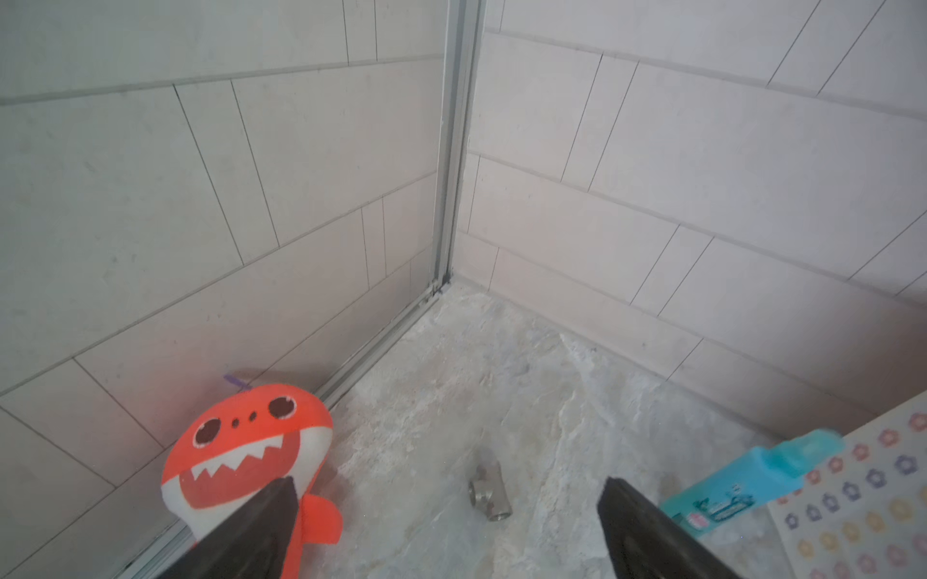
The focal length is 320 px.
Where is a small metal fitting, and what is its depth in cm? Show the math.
Pixel: (489, 493)
Edge pixels: (469, 496), (504, 486)
Apparent span = √((504 - 469)² + (496 - 486)²) = 36 px
Real span ≈ 3.5 cm
Distance = focal length × real span / apparent span = 320 × 3.5 / 36 = 31.1 cm
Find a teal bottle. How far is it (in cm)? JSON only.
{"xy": [742, 491], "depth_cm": 26.1}
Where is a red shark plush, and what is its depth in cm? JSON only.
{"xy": [251, 451], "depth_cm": 24.7}
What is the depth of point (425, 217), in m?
0.44
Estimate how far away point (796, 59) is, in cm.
29.1
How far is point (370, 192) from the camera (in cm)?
34.2
